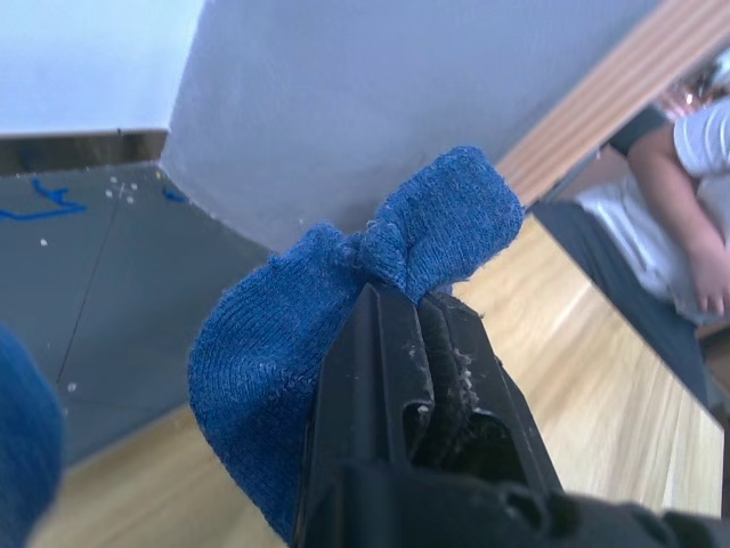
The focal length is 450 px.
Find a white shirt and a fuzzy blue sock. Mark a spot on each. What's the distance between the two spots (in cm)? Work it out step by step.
White shirt: pixel (657, 262), depth ≈ 89.7 cm
Fuzzy blue sock: pixel (262, 345), depth ≈ 10.0 cm
Gap across the image ≈ 62.1 cm
Depth gap = 89.7 - 10.0 = 79.7 cm
Total distance = √(gap across the image² + depth gap²) = √(62.1² + 79.7²) = 101.0 cm
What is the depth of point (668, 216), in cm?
84.9
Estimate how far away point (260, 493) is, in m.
0.09
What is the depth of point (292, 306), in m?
0.11
